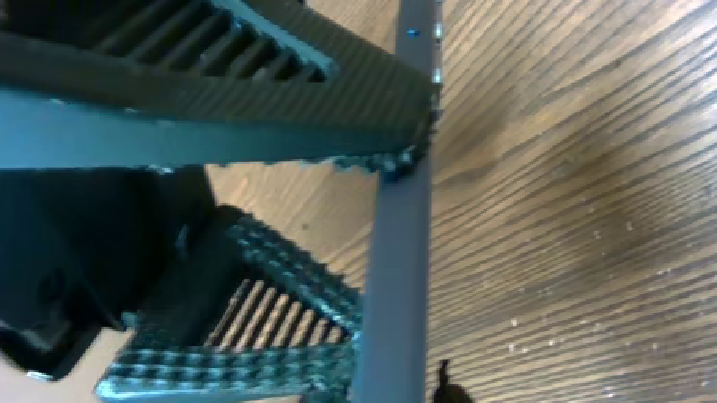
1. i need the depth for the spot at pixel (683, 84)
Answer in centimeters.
17.1 cm, roughly.
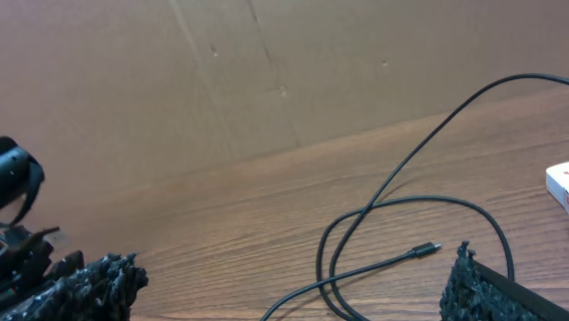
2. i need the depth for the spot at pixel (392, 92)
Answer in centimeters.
57.5 cm, roughly.
